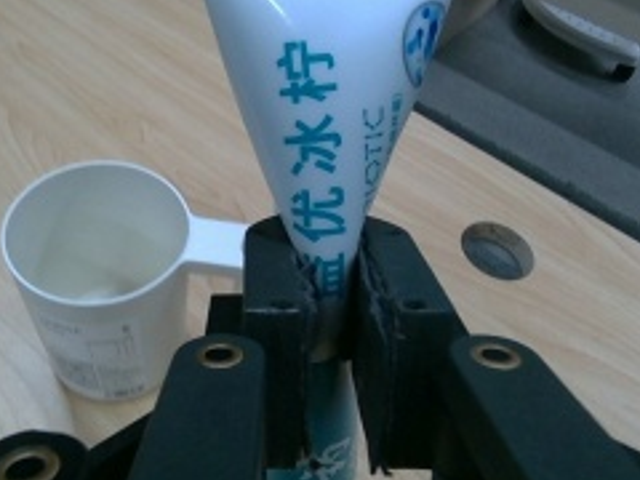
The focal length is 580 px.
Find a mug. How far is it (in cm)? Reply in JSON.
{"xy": [92, 265], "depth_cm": 29.8}
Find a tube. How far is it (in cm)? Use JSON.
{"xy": [334, 68], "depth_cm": 7.5}
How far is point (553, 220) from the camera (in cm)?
41.2
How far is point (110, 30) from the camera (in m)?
0.50
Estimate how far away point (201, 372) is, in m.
0.07
